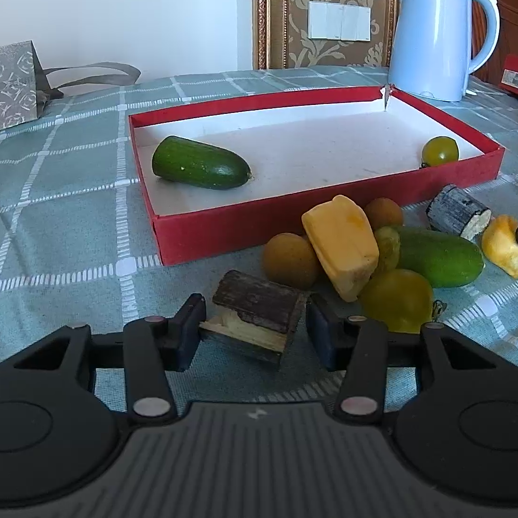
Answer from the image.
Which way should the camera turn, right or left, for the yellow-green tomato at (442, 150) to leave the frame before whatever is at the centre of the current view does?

left

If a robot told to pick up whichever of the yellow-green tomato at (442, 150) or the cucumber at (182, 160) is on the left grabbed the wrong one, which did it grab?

the yellow-green tomato

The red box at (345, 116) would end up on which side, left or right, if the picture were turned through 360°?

right

